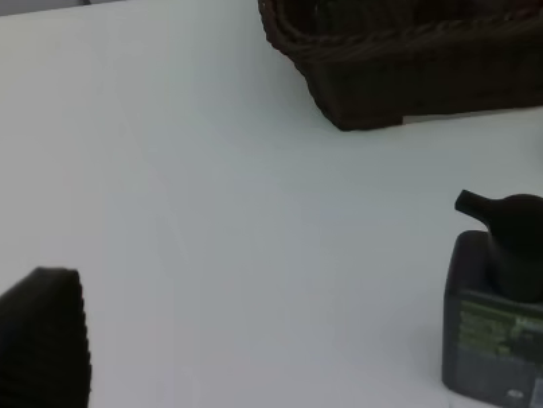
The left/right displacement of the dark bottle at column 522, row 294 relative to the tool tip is 7.9 centimetres to the right.
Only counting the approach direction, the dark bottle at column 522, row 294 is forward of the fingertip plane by 18.1 centimetres.
